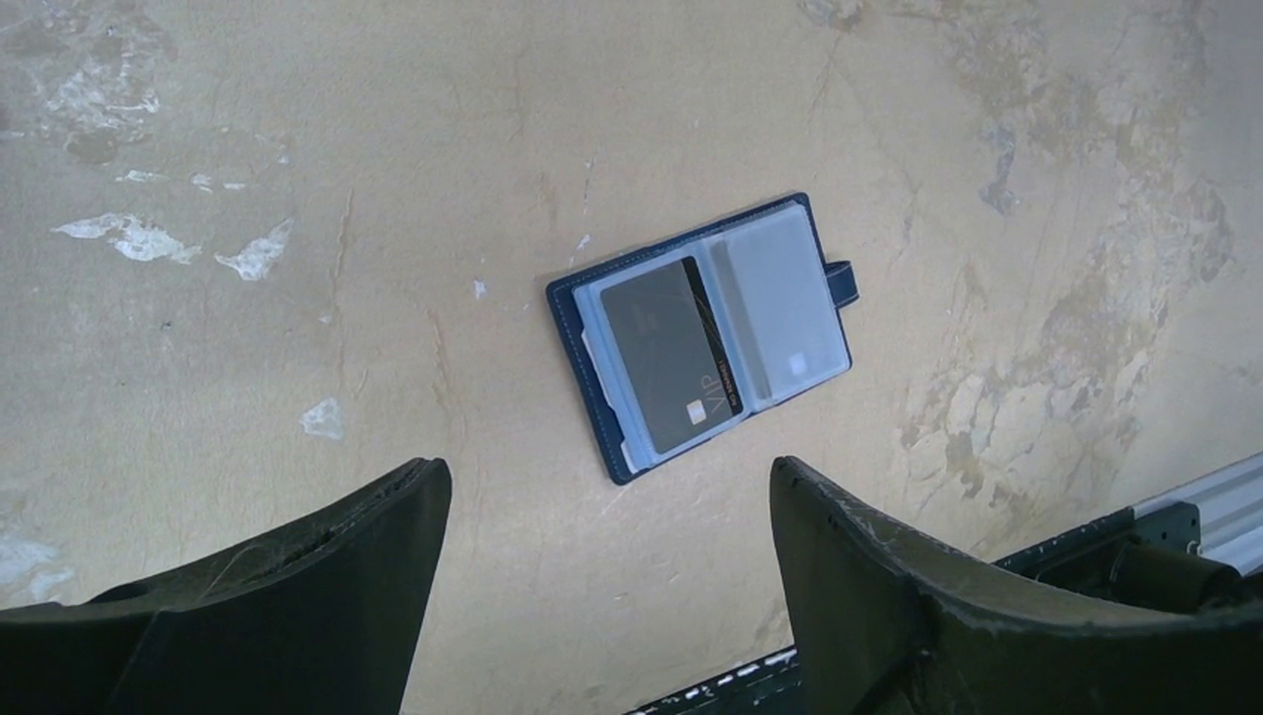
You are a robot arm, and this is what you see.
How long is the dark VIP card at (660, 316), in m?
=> around 0.085 m
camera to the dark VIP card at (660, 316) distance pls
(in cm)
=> 31.0 cm, roughly.
